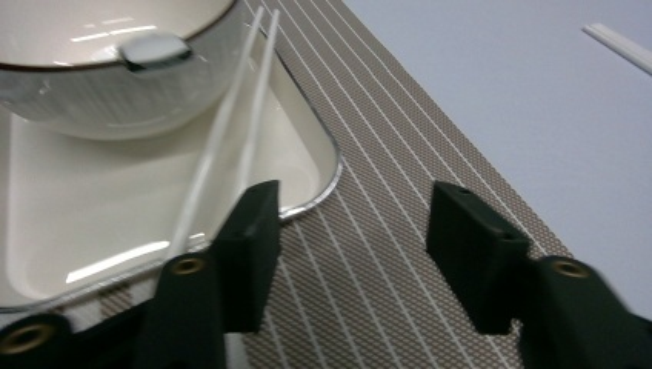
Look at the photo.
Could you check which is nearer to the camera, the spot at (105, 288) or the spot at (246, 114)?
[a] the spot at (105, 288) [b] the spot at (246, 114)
a
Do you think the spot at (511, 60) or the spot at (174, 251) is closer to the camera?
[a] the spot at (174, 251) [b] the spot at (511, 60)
a
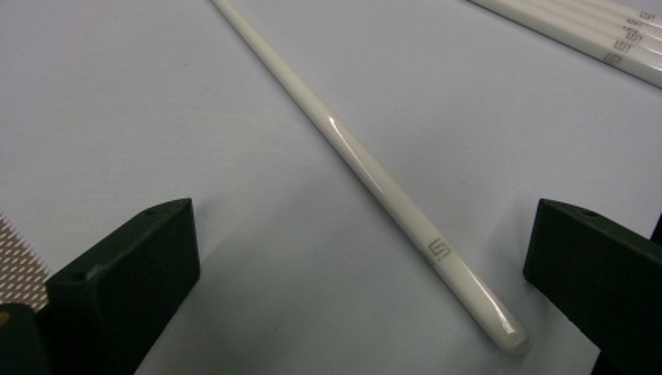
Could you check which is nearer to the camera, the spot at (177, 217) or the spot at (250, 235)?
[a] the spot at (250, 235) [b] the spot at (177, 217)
b
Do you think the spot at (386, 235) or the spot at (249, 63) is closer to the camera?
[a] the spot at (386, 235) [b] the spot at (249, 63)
a
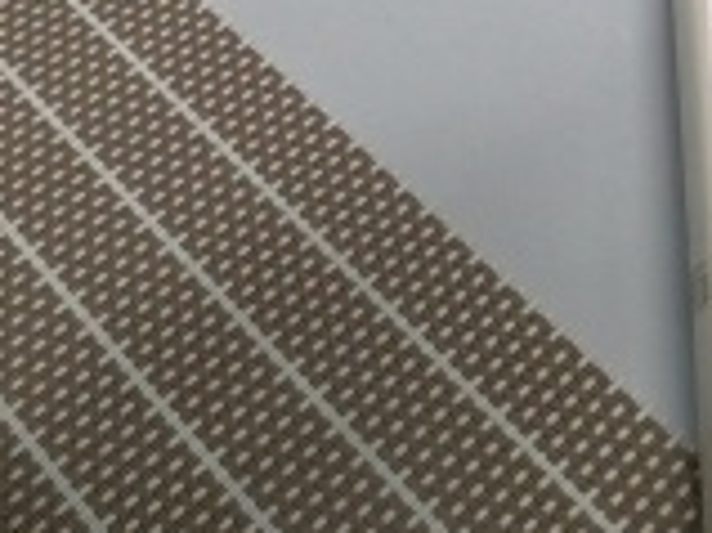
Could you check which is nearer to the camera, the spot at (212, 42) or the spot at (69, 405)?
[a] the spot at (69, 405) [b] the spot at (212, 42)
a
